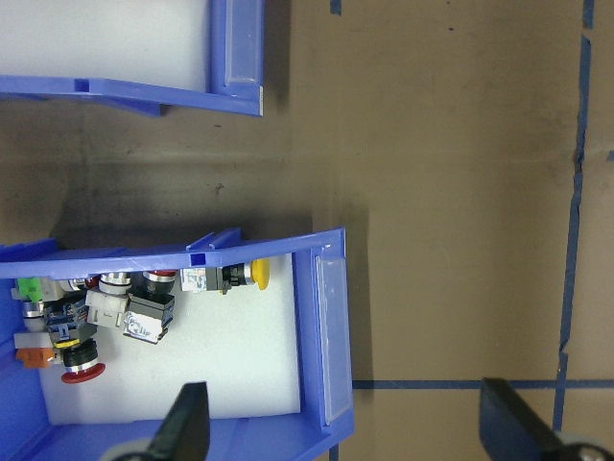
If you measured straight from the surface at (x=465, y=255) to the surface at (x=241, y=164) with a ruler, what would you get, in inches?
9.4 in or so.
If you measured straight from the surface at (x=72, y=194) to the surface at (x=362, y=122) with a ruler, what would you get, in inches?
11.3 in or so.
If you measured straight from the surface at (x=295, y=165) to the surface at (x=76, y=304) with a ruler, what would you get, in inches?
9.1 in or so.
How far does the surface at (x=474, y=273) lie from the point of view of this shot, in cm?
Around 44.4 cm.
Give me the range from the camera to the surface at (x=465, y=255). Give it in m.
0.442 m, roughly.
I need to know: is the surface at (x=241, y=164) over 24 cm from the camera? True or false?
True
